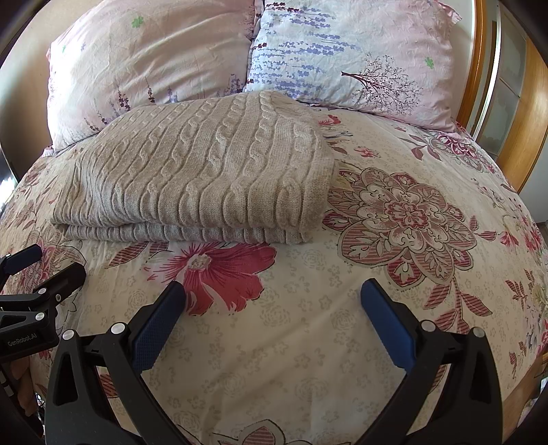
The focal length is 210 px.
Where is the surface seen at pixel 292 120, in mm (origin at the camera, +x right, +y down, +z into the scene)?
(15, -80, 151)

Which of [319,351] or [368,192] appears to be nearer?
[319,351]

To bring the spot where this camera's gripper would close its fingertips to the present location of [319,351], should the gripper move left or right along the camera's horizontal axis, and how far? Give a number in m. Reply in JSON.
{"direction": "right", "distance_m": 0.020}

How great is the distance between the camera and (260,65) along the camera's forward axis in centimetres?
26.4

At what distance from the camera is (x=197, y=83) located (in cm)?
27.6

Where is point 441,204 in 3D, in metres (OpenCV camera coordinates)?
(0.162, -0.018, 0.156)

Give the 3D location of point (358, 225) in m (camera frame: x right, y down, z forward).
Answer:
(0.060, 0.002, 0.140)

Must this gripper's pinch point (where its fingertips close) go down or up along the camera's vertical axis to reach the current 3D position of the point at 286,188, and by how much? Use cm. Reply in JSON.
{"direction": "up", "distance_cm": 5.3}

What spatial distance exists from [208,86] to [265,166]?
0.272 meters

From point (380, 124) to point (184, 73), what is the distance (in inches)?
12.73

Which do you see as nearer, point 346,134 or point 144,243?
point 144,243

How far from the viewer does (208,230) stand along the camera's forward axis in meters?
0.124

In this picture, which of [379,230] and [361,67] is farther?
[361,67]

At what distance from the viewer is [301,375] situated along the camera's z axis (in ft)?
0.251

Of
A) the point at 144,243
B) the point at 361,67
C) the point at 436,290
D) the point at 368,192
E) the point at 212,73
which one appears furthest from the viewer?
the point at 212,73

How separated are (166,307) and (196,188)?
0.063 meters

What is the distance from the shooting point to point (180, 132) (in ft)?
0.462

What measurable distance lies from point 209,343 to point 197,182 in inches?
3.40

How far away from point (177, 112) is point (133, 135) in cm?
4.9

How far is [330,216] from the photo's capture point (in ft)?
0.478

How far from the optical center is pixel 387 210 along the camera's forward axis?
0.149 meters

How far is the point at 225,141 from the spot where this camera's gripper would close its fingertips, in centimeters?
9.8

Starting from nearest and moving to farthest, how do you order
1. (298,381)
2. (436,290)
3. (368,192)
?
(298,381) < (436,290) < (368,192)

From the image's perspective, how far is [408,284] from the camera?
10.9 cm

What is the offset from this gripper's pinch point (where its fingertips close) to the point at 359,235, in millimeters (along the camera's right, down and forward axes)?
(57, -28, 5)

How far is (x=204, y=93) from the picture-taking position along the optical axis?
292mm

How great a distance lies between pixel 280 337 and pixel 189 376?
0.166 feet
